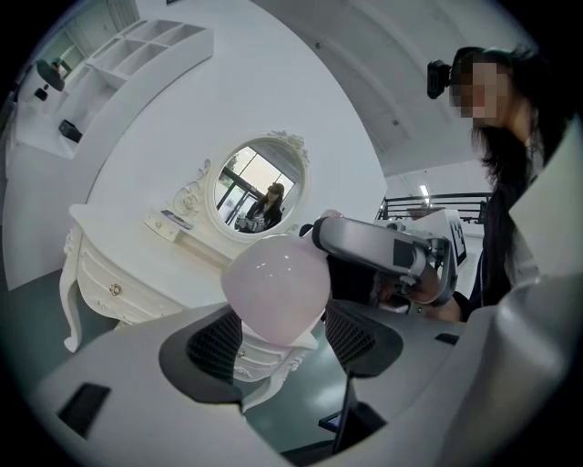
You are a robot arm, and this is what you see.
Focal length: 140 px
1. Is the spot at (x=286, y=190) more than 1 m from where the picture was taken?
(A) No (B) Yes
A
